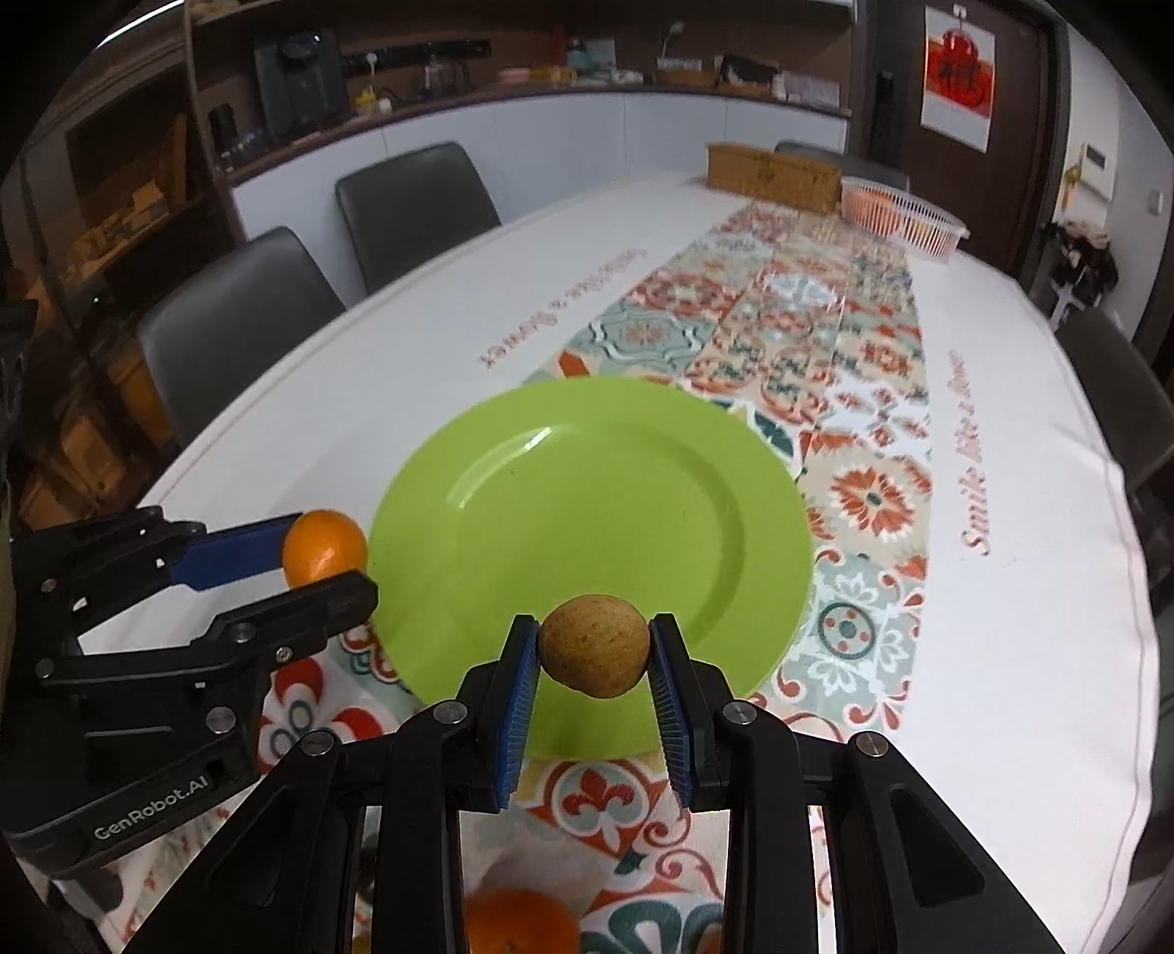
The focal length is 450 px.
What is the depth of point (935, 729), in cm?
14.9
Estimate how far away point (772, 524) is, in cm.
20.8
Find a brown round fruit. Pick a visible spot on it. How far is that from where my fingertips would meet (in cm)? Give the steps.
Where the fingertips would meet: pixel (597, 629), depth ≈ 12.9 cm
Brown round fruit: pixel (595, 646), depth ≈ 10.5 cm
Ahead = object depth - fingertip depth = 10.5 - 12.9 = -2.4 cm
Right of the fingertips ≈ -0.1 cm
Down from the fingertips ≈ -0.3 cm
Total distance = √(ahead² + right² + down²) = √((-2.4)² + (-0.1)² + (-0.3)²) = 2.4 cm
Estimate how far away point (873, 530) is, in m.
0.221
